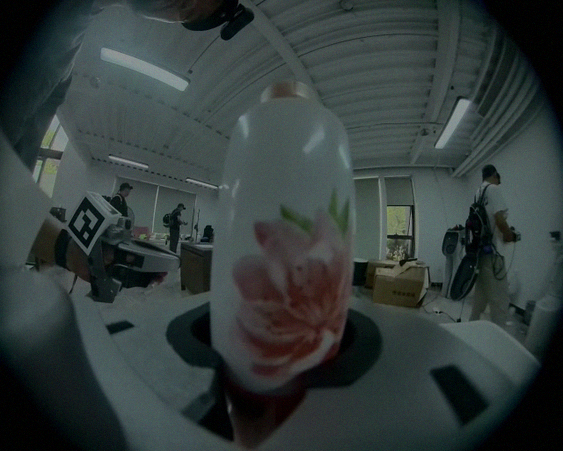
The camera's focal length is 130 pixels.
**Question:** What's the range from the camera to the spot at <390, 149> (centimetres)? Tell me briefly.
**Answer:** Estimated at 208.6 cm.

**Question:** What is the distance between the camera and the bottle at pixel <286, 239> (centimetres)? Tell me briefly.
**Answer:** It's 7.4 cm away.

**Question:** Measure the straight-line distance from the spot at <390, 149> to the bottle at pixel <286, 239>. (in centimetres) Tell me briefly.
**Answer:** My estimate is 348.6 cm.

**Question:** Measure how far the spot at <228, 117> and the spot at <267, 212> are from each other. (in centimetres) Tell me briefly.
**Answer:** Somewhere around 260.6 cm.

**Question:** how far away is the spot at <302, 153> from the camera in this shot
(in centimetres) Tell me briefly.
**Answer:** 7.5 cm.

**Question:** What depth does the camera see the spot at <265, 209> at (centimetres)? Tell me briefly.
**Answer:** Estimated at 7.5 cm.

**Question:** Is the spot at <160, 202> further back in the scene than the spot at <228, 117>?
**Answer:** Yes.

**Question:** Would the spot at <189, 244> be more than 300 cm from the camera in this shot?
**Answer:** No.

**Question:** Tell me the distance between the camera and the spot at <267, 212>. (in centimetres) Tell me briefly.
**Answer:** Looks like 7.5 cm.

